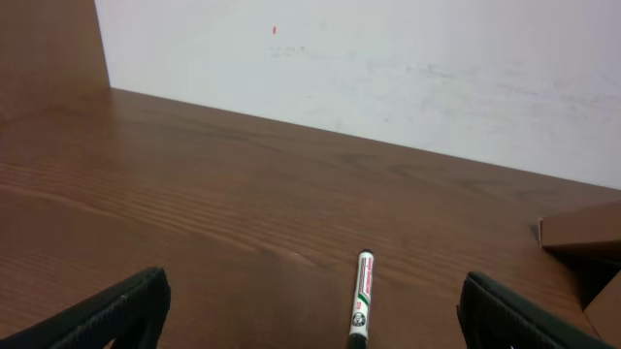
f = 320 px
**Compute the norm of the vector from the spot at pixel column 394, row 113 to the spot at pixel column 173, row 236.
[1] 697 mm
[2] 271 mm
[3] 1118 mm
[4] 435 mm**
[4]

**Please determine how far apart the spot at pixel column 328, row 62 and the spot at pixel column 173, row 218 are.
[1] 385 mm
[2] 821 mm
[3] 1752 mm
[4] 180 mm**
[1]

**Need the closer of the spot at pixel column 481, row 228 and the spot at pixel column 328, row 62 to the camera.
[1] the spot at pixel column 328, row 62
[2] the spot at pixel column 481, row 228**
[2]

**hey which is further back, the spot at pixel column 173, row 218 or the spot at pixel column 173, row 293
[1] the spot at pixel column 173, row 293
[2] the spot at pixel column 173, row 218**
[2]

